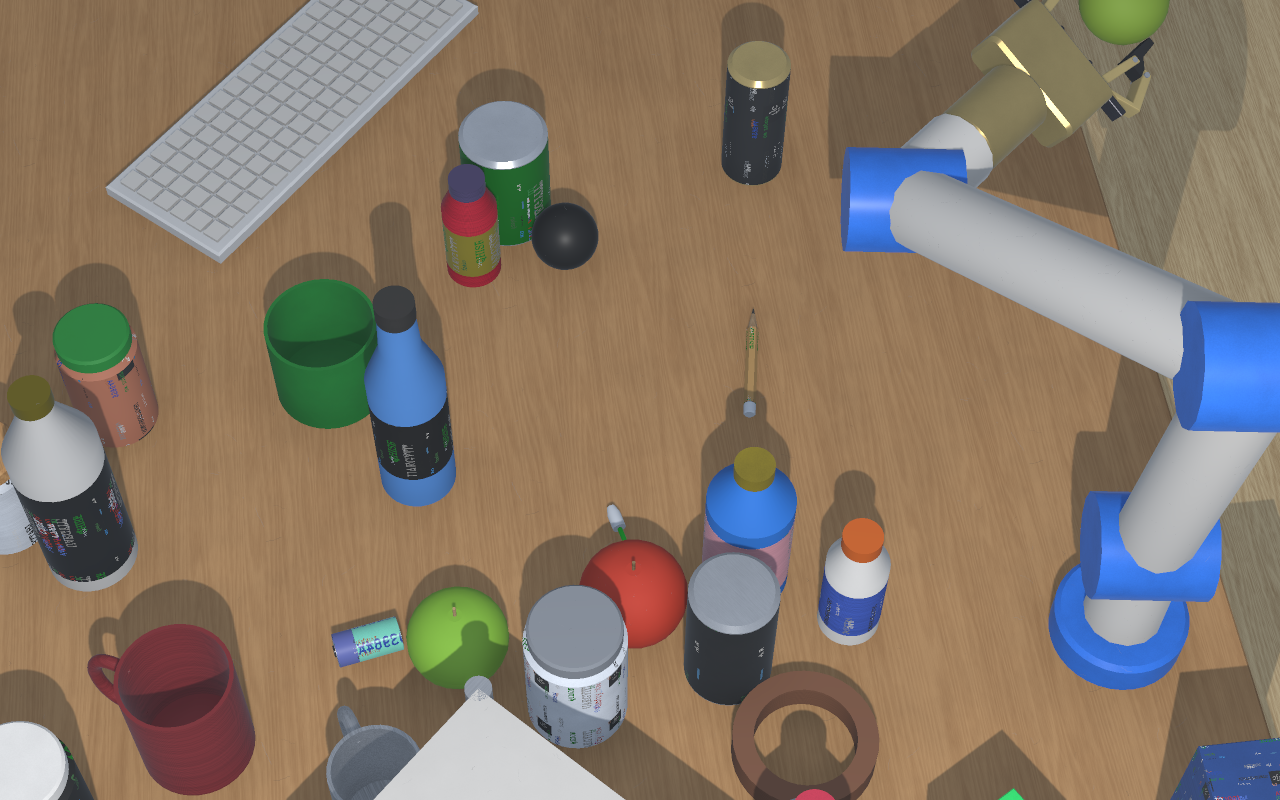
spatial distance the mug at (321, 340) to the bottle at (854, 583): 0.51 metres
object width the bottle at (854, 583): 0.05 metres
